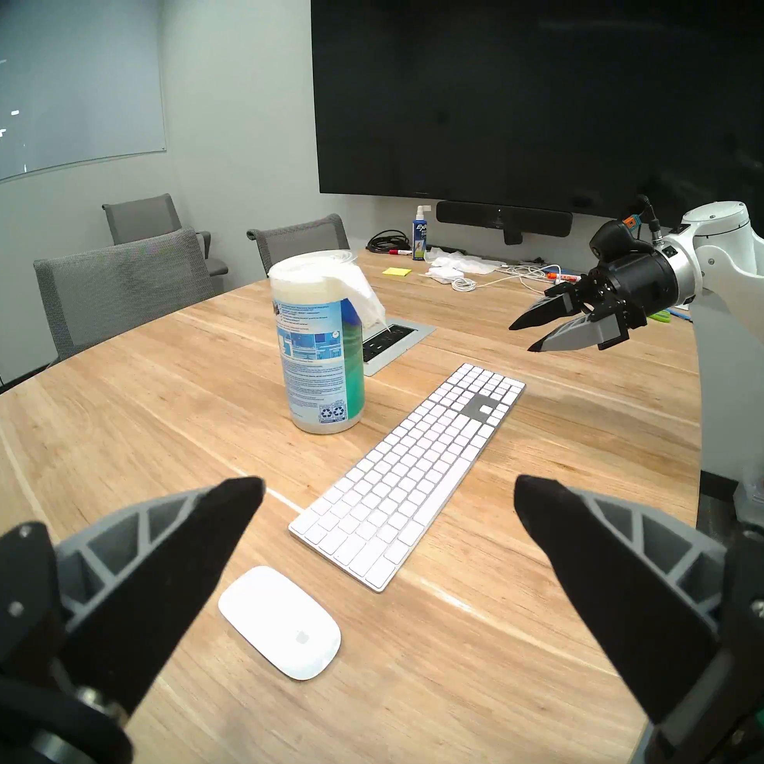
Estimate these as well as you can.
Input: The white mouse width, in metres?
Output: In reality, the white mouse is 0.057 m wide.
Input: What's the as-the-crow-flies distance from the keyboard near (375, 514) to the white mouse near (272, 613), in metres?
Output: Between the keyboard near (375, 514) and the white mouse near (272, 613), the distance is 0.137 m.
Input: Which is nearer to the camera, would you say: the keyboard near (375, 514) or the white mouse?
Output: Looking at the keyboard near (375, 514) and the white mouse, the camera sits closer to the white mouse.
